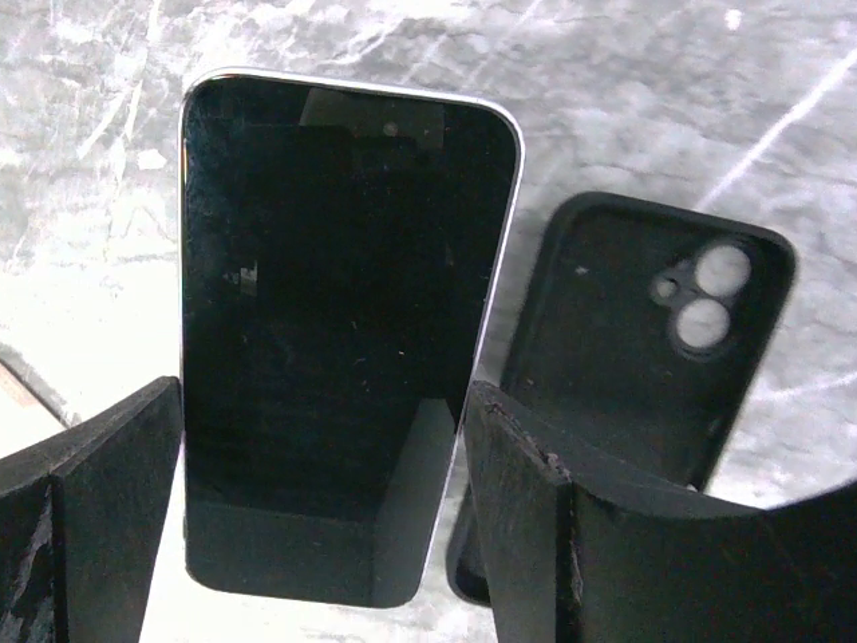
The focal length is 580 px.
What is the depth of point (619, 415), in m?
0.197
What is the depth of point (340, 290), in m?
0.137
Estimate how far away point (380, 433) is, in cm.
15.1
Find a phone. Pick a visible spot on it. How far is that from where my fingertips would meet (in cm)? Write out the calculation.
Where the fingertips would meet: pixel (326, 392), depth ≈ 14.9 cm
Phone: pixel (348, 177), depth ≈ 12.7 cm
Ahead = object depth − fingertip depth = 12.7 − 14.9 = -2.2 cm
Right of the fingertips ≈ 0.6 cm
Down from the fingertips ≈ -4.9 cm
Distance = √(ahead² + right² + down²) = √((-2.2)² + 0.6² + (-4.9)²) = 5.4 cm
